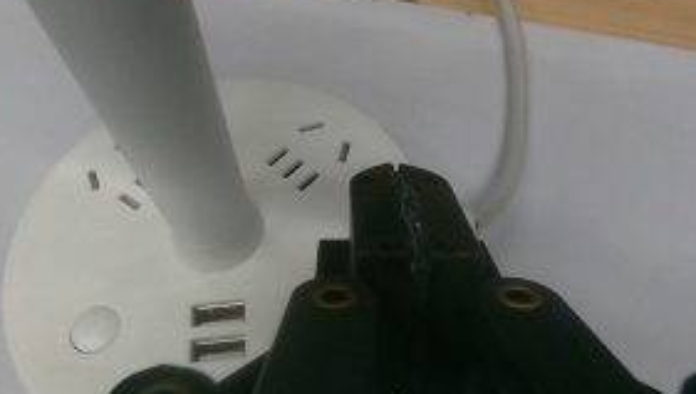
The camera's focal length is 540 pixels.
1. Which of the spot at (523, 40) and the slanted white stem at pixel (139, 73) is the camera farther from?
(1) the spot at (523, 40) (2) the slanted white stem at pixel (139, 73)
1
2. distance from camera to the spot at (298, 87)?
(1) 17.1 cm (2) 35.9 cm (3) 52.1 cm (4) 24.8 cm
1
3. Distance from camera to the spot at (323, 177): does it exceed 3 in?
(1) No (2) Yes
2
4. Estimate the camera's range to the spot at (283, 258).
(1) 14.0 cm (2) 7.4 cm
1
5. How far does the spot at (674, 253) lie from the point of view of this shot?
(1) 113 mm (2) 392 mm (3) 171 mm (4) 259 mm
3
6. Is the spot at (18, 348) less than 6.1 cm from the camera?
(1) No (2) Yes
1
